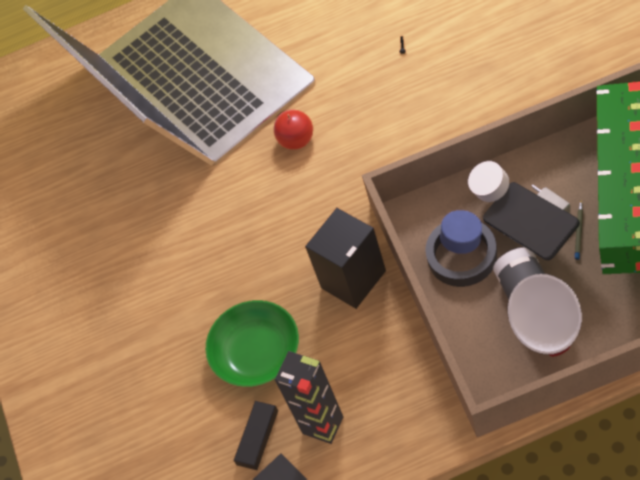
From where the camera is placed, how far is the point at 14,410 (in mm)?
1866

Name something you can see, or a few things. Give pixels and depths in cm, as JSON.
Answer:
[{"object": "pen", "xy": [579, 233], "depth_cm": 183.1}, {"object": "block", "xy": [256, 435], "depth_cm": 175.5}]

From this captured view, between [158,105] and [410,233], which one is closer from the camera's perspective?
[410,233]

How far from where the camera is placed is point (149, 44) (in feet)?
7.059

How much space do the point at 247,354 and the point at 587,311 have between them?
0.469 meters

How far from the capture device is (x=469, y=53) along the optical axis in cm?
203.8

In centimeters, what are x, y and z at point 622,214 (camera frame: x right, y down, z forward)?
(38.9, -3.3, 169.9)

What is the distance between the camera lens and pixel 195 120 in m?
2.055

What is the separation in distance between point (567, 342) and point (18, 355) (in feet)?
2.577

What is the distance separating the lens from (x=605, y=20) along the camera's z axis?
2022mm

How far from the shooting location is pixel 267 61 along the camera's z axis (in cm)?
208.9

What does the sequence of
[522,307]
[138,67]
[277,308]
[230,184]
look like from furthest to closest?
[138,67] → [230,184] → [277,308] → [522,307]

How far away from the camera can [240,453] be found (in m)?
1.746

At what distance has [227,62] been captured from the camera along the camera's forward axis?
2.103m

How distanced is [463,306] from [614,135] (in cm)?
30.9

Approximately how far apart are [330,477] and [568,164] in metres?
0.568

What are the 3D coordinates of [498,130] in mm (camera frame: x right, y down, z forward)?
(253, -155, 1878)

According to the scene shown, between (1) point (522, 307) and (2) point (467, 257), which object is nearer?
(1) point (522, 307)
